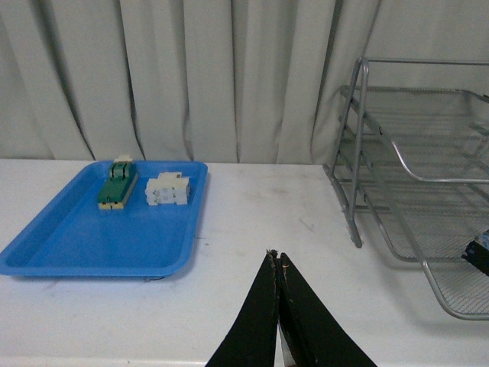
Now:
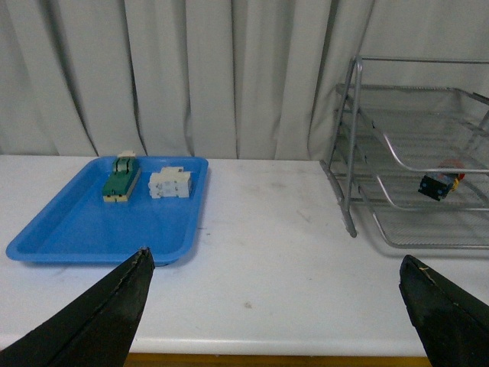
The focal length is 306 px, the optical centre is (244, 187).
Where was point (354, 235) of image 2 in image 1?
[359, 246]
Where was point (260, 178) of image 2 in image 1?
[262, 184]
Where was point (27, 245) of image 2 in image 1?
[17, 257]
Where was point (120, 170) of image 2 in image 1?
[116, 175]
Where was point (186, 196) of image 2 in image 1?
[185, 203]
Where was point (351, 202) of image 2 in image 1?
[356, 210]
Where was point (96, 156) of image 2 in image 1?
[93, 160]
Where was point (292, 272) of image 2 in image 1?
hidden
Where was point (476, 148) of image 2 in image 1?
[485, 154]
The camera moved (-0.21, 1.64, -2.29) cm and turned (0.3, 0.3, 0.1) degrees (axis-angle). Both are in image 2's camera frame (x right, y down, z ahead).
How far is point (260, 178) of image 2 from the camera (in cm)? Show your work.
Match in image 1: (262, 184)
Lens distortion: small
With the camera's turn undone = (262, 184) rotated by (-0.3, -0.3, -0.1) degrees = (260, 186)
Shift in y = 186 - 178 = 8 px, too small to triangulate
Estimated depth ~ 68.2 cm
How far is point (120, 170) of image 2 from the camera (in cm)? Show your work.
Match in image 1: (116, 175)
Lens distortion: small
With the camera's turn undone = (116, 175) rotated by (-0.3, -0.3, -0.1) degrees = (114, 177)
Shift in y = 177 - 170 = 7 px, too small to triangulate
Estimated depth ~ 63.6 cm
